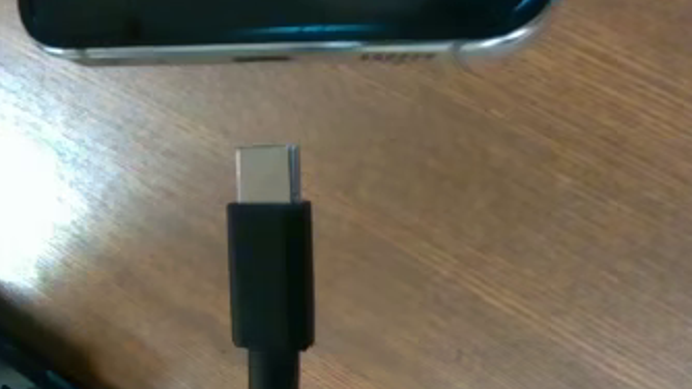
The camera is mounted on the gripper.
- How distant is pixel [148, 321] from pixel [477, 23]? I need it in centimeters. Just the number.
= 29.7
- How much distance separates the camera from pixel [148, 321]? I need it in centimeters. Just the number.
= 33.7
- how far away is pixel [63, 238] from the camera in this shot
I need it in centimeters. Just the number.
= 34.8
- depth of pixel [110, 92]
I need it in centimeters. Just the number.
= 33.3
